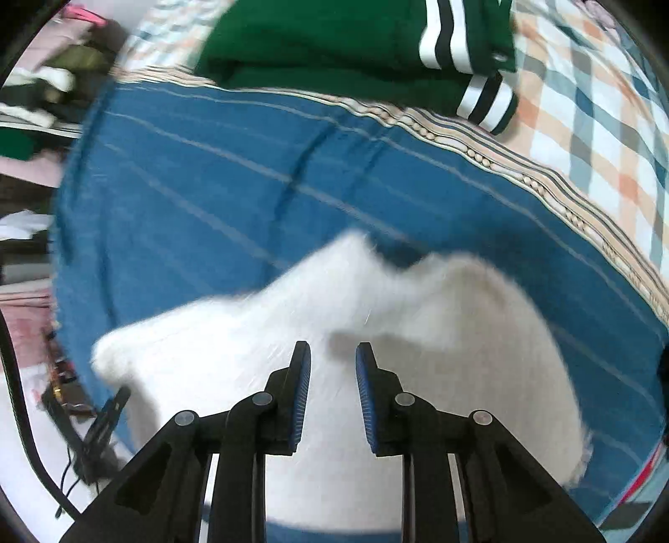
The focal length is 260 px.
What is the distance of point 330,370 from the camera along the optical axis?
6.62 inches

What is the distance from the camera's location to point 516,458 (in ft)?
0.146

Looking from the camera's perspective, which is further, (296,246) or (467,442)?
(296,246)

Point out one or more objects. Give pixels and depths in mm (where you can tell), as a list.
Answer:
- checked sheet [586, 104]
- white garment [334, 334]: 168 mm

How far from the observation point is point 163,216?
0.211 metres

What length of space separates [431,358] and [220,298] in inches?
6.38

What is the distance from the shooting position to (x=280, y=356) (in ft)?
0.585

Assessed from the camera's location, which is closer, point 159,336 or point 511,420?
point 511,420

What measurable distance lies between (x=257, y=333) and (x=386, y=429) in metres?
0.137

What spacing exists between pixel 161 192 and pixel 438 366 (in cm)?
29.2

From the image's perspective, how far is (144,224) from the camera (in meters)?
0.222

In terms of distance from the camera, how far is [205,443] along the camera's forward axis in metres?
0.061

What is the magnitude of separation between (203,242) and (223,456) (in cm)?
18.3

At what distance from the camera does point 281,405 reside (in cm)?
7.6

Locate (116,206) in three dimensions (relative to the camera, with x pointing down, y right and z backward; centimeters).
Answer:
(-10.9, -29.0, -24.5)

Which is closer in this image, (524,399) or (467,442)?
(467,442)

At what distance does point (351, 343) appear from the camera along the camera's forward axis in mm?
165

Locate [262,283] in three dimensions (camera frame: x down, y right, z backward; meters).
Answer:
(-0.003, -0.049, -0.183)
